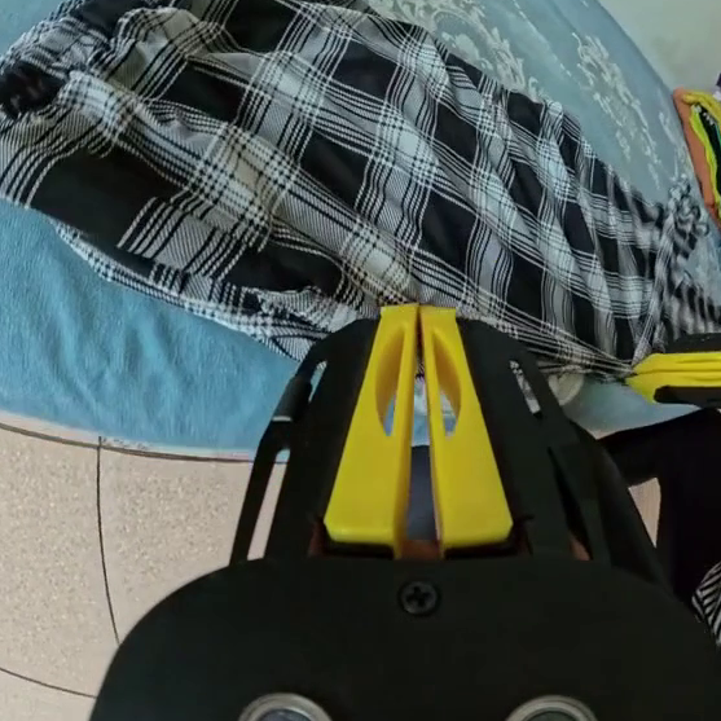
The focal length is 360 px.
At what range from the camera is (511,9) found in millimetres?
359

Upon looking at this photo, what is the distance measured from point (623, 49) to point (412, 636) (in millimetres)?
1216

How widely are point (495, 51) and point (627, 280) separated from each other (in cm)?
35.6

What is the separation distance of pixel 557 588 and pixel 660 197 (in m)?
0.810

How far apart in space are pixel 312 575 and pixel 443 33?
18.78 inches

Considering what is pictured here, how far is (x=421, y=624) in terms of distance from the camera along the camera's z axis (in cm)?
4.7

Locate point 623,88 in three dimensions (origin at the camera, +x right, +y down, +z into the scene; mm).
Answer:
(557, -590, 506)

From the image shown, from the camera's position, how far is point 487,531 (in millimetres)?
62

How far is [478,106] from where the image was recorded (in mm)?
298

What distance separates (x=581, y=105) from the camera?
1.322 feet

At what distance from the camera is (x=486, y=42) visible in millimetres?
323

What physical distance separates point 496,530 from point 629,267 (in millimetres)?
515

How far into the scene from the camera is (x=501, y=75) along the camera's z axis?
32.8cm

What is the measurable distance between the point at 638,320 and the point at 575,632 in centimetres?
51.2

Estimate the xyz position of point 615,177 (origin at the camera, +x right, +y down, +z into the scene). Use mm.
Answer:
(386, -277, 419)

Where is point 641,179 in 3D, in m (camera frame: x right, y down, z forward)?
(0.502, -0.323, 0.472)

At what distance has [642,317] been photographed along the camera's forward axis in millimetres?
409

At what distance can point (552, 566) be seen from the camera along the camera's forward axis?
50mm
